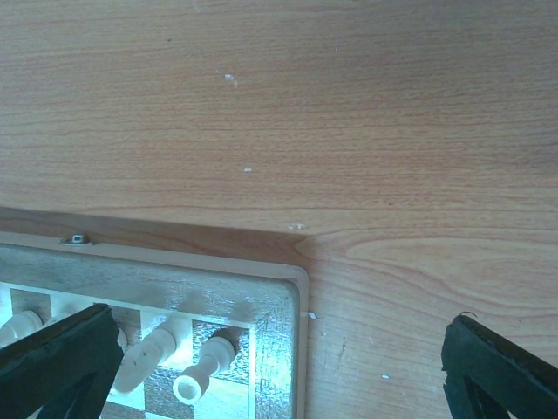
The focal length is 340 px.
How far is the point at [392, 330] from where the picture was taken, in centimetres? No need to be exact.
17 centimetres
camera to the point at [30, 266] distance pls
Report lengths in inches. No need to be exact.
8 inches
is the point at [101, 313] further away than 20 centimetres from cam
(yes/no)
No
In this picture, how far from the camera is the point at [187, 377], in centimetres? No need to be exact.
14 centimetres
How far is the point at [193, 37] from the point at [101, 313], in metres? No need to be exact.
0.14 metres
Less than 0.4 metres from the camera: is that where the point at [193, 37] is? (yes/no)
Yes
